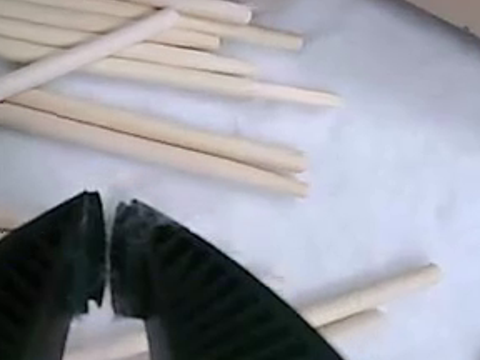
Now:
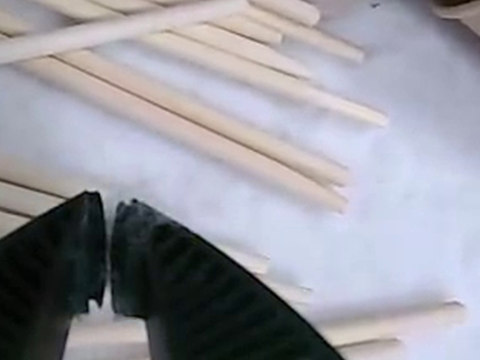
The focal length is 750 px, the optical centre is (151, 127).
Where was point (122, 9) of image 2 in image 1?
[63, 44]
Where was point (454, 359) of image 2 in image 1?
[440, 317]
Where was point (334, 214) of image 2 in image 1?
[298, 199]
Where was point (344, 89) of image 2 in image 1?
[291, 78]
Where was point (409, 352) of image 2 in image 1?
[391, 319]
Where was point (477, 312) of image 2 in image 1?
[455, 269]
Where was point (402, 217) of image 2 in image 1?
[367, 190]
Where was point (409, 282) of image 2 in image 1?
[384, 251]
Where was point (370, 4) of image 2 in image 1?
out of view
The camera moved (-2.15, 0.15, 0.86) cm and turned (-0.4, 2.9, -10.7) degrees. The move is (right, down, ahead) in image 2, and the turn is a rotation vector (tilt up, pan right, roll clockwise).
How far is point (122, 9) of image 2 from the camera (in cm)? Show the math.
Match in image 1: (63, 44)
Lens distortion: small
With the camera's turn undone = (63, 44) rotated by (0.4, -2.9, 10.7) degrees = (42, 20)
Parallax in x = 42 − 122 = -80 px
Pixels from centre = 42 − 151 = -109 px
Depth = (focal length × move right − pixels from centre × move ahead) ÷ parallax = (750 × (-2.15) − (-109) × 0.86) ÷ (-80) = (-1612.5 − (-93.74)) ÷ (-80) = -1518.76 ÷ (-80) = 19.0 cm
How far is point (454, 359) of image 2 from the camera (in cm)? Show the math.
Match in image 1: (440, 317)
Lens distortion: small
With the camera's turn undone = (440, 317) rotated by (0.4, -2.9, 10.7) degrees = (358, 354)
Parallax in x = 358 − 454 = -96 px
Pixels from centre = 358 − 151 = 207 px
Depth = (focal length × move right − pixels from centre × move ahead) ÷ parallax = (750 × (-2.15) − 207 × 0.86) ÷ (-96) = (-1612.5 − 178.02) ÷ (-96) = -1790.52 ÷ (-96) = 18.7 cm
